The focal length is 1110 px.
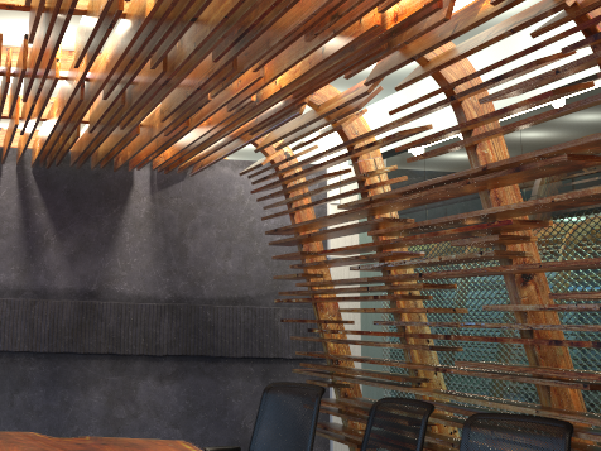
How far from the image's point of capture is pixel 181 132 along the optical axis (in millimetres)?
8030

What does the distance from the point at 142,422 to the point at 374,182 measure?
3.88 metres

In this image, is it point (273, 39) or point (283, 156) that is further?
point (283, 156)

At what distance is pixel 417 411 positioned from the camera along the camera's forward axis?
6.32m

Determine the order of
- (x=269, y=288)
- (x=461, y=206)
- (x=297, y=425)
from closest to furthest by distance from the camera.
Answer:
1. (x=297, y=425)
2. (x=461, y=206)
3. (x=269, y=288)

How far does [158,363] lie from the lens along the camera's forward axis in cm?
1035

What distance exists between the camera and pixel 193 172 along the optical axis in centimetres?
1033

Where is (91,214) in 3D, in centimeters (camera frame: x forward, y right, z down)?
(1026, -192, -9)

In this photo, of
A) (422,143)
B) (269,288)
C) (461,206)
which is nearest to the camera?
(422,143)

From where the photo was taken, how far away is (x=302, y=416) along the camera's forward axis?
24.8 feet

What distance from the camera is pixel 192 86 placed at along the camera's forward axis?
6.58 meters

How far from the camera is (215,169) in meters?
10.6

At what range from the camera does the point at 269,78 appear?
623cm

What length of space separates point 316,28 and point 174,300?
222 inches

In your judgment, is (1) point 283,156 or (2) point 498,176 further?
(1) point 283,156

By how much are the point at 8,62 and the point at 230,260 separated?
4.59m

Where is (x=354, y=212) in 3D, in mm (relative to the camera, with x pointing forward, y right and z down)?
(7340, 341, -88)

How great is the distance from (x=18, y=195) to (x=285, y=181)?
2.86 meters

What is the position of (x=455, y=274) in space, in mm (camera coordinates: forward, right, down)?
(6166, 806, 241)

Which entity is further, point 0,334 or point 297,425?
point 0,334

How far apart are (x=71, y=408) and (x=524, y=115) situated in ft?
15.8

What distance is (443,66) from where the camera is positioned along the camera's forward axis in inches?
215

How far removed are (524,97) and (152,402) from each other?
15.0 feet
